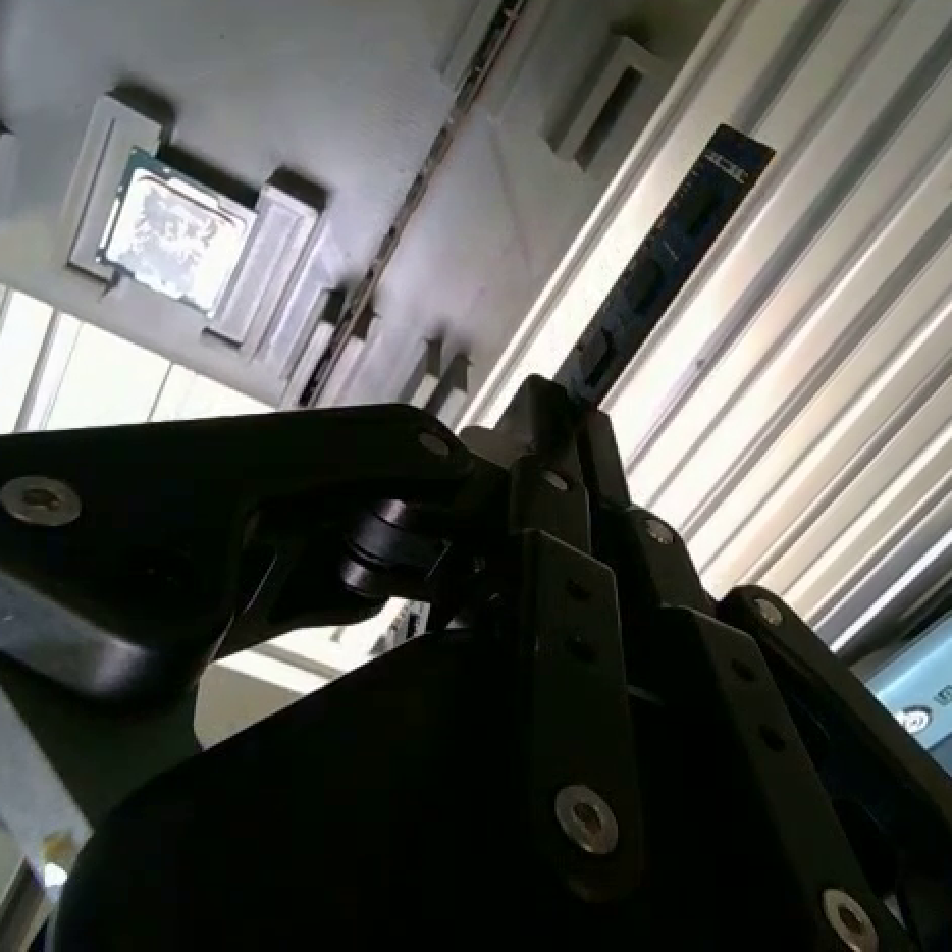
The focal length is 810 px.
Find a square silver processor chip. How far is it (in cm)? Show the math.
Position in the image: (178, 233)
Edges: (146, 286), (197, 184)
Size in the image = √((197 − 146)² + (286 − 184)²) = 114 px
Real size ≈ 3.5 cm
Depth = focal length × real size / size in the image = 810 × 3.5 / 114 = 24.9 cm
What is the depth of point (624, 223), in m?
0.260
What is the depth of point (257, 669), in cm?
35.2
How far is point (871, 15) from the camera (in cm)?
23.3
